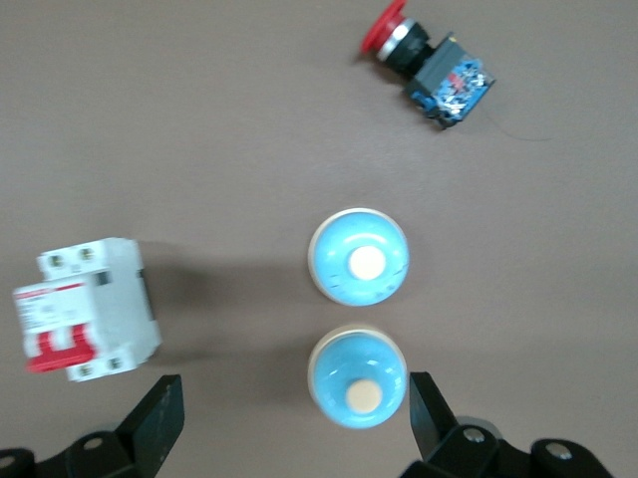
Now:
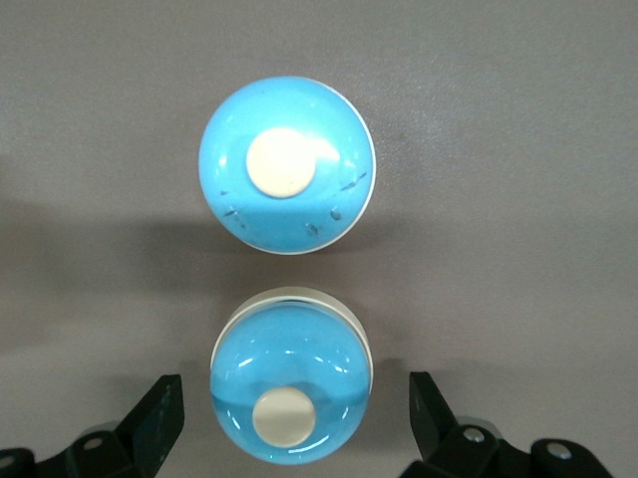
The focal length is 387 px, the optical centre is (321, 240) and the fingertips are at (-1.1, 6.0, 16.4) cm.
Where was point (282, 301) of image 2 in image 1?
[355, 332]
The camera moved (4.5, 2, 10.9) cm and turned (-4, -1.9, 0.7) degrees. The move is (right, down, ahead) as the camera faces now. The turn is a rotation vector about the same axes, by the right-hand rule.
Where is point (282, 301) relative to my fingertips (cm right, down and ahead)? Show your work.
In image 1: (355, 332)
Lens distortion: small
Without the rotation = (355, 332) rotated by (4, 1.9, -0.7) degrees = (368, 304)
Disparity in x = 368 - 282 = 86 px
Pixels from centre = 368 - 321 = 47 px
Depth = (focal length * move right - pixels from centre * move ahead) / disparity = (387 * 4.5 - 47 * 10.9) / 86 = (1741.5 - 512.3) / 86 = 1229.2 / 86 = 14.3 cm
Right of the camera = (x - centre x) * depth / focal length = (282 - 321) * 14.3 / 387 = -1.4 cm
Down from the camera = (y - centre y) * depth / focal length = (301 - 240) * 14.3 / 387 = 2.3 cm
Offset = (right, down, depth) - fingertips = (-1.4, 2.3, 14.3) - (-1.1, 6.0, 16.4) = (-0.3, -3.7, -2.1) cm
Would closing now pinch that exact spot? no
